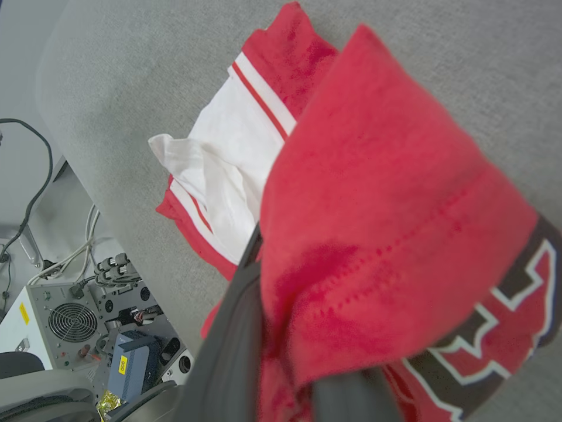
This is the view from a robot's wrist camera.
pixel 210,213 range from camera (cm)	19.1
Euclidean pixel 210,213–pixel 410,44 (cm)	16.4
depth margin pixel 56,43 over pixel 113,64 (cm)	9.2
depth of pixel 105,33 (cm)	33.3
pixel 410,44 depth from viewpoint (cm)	17.3
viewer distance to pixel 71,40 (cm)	37.8
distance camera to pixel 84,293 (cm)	81.8
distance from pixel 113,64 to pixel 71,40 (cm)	13.7
